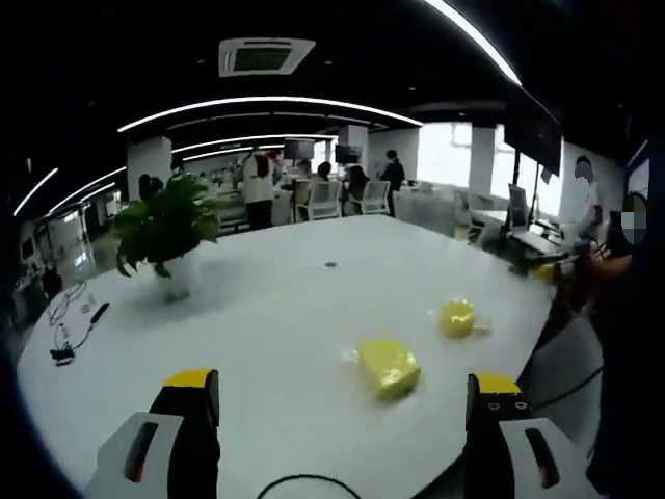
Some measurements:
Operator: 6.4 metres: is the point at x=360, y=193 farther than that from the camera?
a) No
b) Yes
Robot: a)
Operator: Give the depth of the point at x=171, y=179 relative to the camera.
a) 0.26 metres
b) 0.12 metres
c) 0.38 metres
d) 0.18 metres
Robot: c)
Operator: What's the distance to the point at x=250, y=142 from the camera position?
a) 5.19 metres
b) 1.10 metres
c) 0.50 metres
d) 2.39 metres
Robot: a)
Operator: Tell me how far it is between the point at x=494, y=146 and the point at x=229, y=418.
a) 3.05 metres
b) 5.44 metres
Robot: b)
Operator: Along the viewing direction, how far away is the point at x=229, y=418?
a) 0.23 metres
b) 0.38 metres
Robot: a)
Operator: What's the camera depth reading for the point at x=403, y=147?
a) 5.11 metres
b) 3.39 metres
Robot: a)
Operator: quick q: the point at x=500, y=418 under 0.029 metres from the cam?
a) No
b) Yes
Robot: a)
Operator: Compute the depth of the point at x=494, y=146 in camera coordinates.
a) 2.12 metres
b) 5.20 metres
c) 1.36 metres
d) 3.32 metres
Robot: d)
